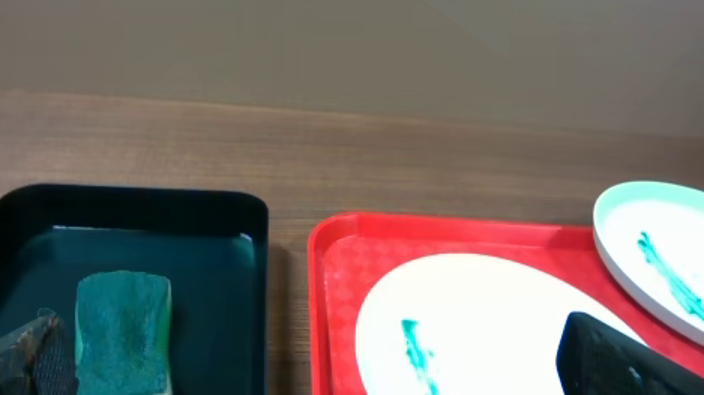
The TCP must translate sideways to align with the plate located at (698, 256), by 13 in right.
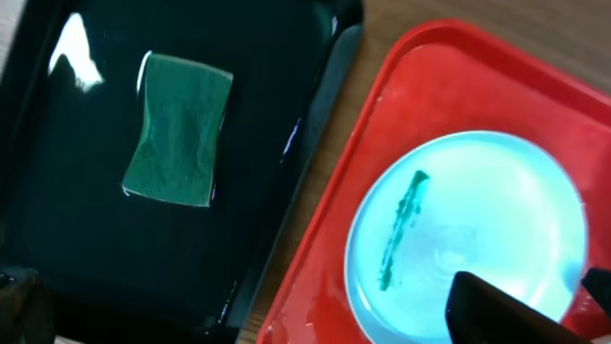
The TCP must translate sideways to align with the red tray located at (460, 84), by 6 in right.
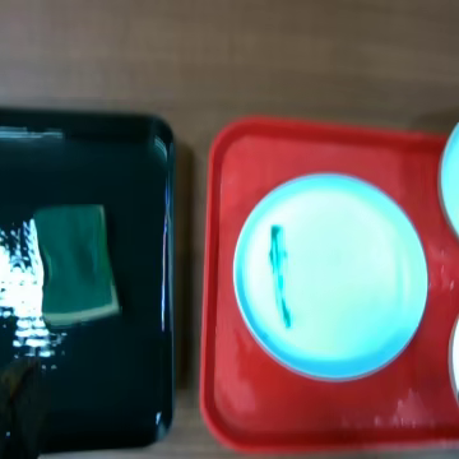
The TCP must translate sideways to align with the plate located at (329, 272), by 3 in right.
